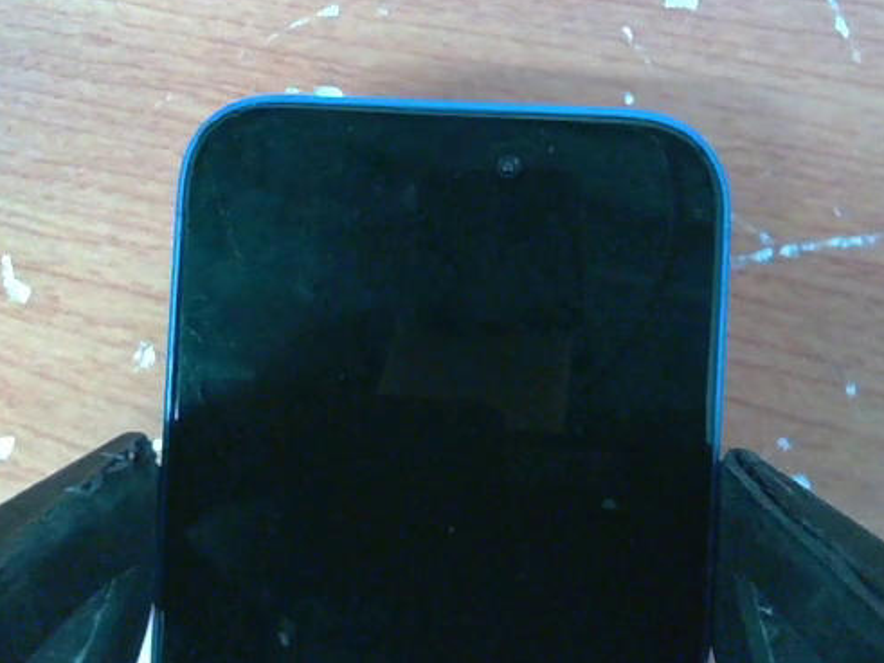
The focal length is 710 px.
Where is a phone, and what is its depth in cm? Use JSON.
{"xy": [447, 339], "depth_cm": 8.8}
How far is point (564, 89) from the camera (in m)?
0.129
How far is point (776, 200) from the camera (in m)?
0.119
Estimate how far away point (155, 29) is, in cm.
14.6
